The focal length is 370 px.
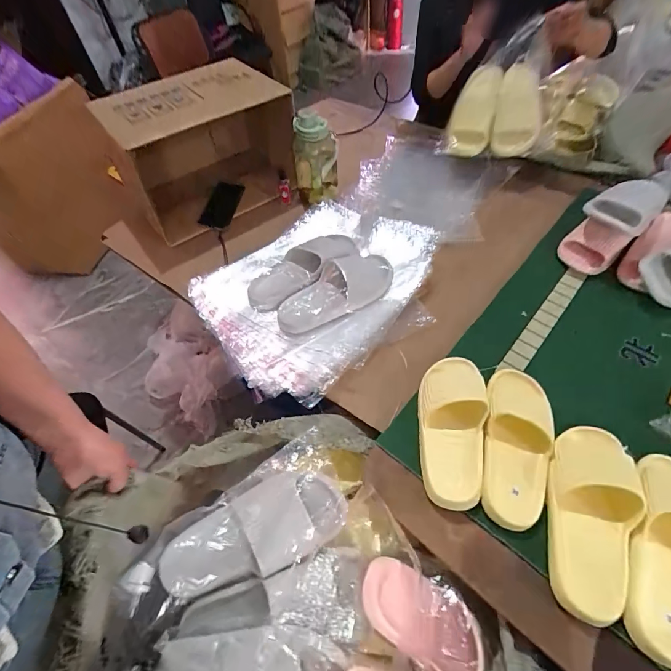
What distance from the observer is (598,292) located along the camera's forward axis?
28.71 inches

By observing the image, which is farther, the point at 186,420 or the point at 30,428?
the point at 186,420

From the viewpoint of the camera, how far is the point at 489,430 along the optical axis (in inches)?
22.24

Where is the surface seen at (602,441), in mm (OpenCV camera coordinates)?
(393, 156, 550)

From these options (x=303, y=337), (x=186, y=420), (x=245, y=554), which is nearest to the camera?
(x=245, y=554)

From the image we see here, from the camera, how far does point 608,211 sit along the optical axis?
2.370 feet

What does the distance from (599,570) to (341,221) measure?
2.531 ft

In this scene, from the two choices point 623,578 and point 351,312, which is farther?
point 351,312

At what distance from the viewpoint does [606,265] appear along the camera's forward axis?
742 millimetres

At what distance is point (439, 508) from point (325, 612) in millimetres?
196

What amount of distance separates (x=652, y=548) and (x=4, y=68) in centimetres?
252.4

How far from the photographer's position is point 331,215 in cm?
89.0

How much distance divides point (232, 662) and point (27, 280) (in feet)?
6.70

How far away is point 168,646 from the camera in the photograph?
48.4 cm

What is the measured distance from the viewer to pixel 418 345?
2.288 feet

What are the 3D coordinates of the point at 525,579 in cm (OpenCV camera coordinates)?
(24.2, 31.1, 47.7)

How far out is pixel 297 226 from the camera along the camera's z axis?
875mm

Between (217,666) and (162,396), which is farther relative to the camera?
(162,396)

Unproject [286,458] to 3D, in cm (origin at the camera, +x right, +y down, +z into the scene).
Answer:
(-7.1, 17.9, 54.3)

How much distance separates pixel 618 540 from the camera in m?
0.48

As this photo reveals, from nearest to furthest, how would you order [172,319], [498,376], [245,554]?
[245,554] → [498,376] → [172,319]

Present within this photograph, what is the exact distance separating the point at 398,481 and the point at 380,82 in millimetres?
1371

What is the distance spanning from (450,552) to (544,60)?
1112 mm
